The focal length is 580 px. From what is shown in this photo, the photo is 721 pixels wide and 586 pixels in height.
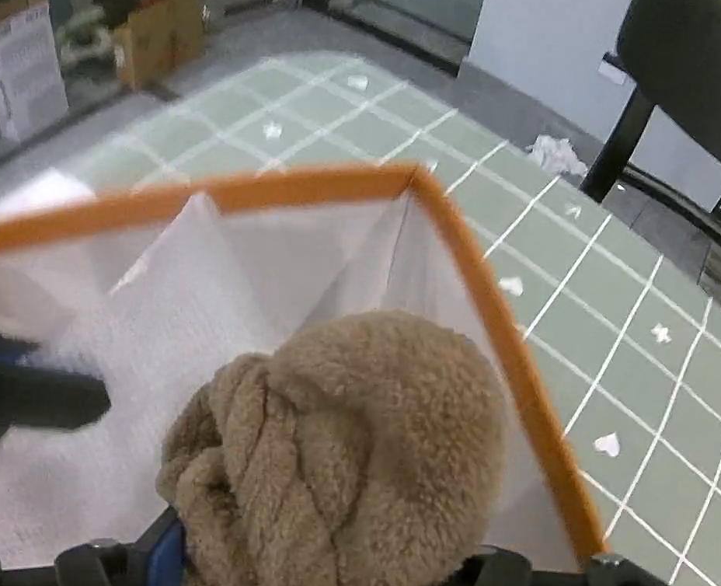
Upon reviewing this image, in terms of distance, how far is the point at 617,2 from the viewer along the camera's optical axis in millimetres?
1377

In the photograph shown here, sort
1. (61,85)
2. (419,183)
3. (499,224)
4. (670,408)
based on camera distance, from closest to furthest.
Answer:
1. (419,183)
2. (670,408)
3. (499,224)
4. (61,85)

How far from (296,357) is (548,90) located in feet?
6.097

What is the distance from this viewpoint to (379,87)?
0.438 meters

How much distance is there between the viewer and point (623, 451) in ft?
0.901

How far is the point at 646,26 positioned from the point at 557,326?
506 mm

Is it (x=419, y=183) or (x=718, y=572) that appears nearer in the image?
(x=419, y=183)

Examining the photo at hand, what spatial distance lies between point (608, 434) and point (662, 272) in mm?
142

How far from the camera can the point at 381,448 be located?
0.089 metres

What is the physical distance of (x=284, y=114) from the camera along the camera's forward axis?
0.399 meters

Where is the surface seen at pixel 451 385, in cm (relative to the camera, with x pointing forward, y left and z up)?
(8.7, -1.4, -1.4)

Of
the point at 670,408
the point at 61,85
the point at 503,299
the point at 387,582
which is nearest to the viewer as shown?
the point at 387,582

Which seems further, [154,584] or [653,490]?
[653,490]

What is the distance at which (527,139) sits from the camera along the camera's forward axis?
169.9cm

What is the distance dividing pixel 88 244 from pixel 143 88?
1.688 metres

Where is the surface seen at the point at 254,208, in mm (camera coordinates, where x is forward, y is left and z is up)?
(192, 35, 29)

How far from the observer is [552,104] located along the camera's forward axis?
68.59 inches

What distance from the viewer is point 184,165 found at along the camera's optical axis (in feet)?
1.156

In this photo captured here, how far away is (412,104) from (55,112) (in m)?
1.461

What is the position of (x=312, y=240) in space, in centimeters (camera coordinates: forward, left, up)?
(21.0, 1.7, 1.9)

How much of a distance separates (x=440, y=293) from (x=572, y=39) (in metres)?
1.668

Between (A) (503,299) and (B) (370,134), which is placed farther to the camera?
(B) (370,134)

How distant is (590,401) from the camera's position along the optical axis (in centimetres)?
29.0
